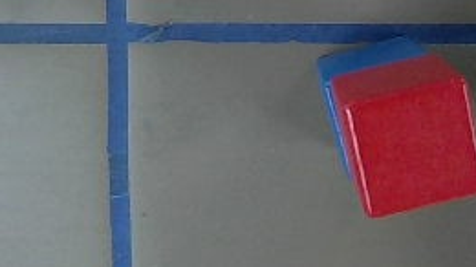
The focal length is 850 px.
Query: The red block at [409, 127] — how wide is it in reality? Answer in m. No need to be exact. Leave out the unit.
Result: 0.05
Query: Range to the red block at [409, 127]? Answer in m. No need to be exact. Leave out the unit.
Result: 0.33
